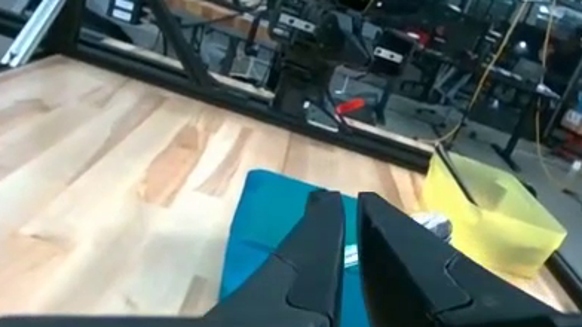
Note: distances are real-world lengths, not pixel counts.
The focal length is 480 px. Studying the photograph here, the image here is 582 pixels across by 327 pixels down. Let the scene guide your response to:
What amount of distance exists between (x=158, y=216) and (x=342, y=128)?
420 mm

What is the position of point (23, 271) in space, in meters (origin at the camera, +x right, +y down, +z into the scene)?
(-0.175, 0.070, 0.327)

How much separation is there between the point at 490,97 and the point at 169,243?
4775 millimetres

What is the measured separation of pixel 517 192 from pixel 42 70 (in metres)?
0.671

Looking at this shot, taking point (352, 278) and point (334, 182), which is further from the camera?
point (334, 182)

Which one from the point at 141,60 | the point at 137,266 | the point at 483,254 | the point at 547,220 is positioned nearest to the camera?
the point at 137,266

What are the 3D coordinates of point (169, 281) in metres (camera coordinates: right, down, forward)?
(-0.088, 0.086, 0.362)

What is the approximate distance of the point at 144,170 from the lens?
50.0cm

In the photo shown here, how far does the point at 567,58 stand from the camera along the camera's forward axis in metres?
4.492

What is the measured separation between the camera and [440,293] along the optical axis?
0.063 meters

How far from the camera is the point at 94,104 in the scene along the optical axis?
607 millimetres

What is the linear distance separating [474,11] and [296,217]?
4.638 metres

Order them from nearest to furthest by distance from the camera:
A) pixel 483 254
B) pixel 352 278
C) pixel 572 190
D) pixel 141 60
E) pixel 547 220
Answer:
pixel 352 278 < pixel 483 254 < pixel 547 220 < pixel 141 60 < pixel 572 190

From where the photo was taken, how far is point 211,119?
0.693 m

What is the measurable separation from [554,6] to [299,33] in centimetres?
471.0

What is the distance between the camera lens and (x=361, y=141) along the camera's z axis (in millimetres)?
774

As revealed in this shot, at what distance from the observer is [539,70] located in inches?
177.86

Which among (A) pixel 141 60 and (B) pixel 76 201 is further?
(A) pixel 141 60

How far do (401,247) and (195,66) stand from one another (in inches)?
28.07

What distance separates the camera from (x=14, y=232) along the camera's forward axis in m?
0.356

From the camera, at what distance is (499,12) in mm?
4391

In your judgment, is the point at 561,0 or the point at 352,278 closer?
the point at 352,278

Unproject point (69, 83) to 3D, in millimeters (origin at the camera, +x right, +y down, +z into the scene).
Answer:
(-291, -105, 642)
